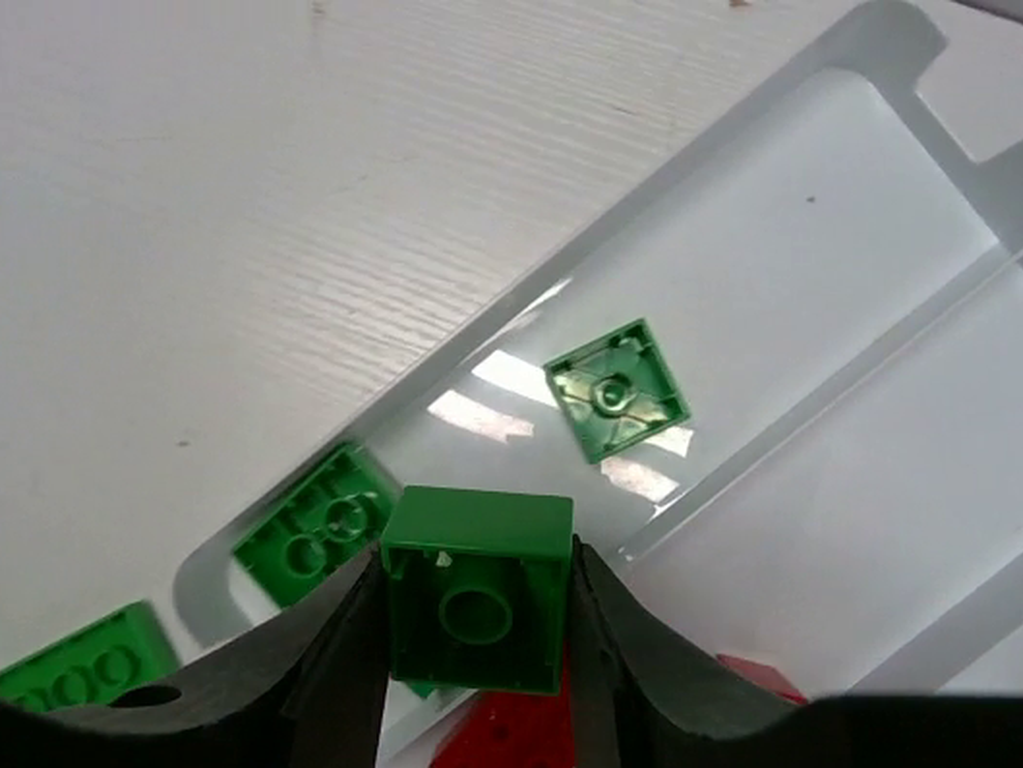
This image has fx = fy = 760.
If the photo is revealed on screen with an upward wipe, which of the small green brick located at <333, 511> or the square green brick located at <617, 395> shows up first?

The small green brick

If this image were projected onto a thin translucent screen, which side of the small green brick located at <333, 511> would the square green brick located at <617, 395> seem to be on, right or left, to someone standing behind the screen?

Left

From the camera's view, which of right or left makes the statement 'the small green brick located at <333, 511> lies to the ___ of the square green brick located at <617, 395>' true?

Left

